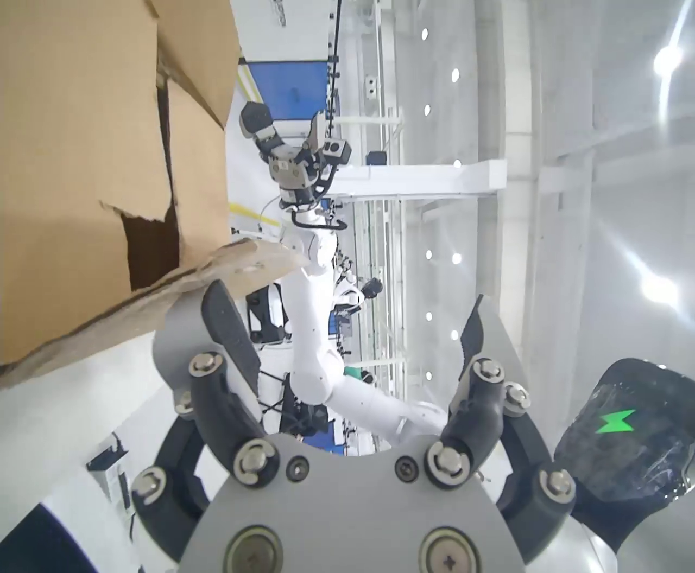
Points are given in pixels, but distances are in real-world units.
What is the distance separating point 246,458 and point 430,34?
25.540 feet

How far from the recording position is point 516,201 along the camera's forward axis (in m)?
4.519

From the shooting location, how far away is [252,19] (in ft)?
6.941

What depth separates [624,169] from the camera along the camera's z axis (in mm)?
3302

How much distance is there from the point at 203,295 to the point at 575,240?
18.171ft

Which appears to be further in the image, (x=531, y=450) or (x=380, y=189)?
(x=380, y=189)

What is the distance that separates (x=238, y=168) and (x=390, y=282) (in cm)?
495.0

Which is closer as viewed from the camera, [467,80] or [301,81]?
[301,81]

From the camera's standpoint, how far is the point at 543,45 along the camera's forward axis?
3.857 meters

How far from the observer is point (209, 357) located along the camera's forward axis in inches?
3.06

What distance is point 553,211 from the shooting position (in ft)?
14.655

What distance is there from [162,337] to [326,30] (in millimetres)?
3313

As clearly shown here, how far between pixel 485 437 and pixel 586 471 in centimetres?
43.6

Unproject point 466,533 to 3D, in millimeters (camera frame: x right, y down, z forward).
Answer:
(22, 49, 48)

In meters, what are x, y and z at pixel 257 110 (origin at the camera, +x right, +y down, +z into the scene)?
(-0.146, -0.266, 0.381)

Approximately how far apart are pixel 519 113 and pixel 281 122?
155.68 inches

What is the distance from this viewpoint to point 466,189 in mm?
4766

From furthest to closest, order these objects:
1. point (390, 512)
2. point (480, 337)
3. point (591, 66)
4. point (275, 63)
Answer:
1. point (591, 66)
2. point (275, 63)
3. point (480, 337)
4. point (390, 512)

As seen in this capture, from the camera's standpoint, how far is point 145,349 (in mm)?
406

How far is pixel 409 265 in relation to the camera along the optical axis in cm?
684.3

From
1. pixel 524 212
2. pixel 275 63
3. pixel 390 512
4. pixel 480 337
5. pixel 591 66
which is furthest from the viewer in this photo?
pixel 524 212

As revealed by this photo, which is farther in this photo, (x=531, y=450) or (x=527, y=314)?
(x=527, y=314)

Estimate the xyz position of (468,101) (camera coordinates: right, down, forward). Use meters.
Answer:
(2.229, -3.611, 4.868)
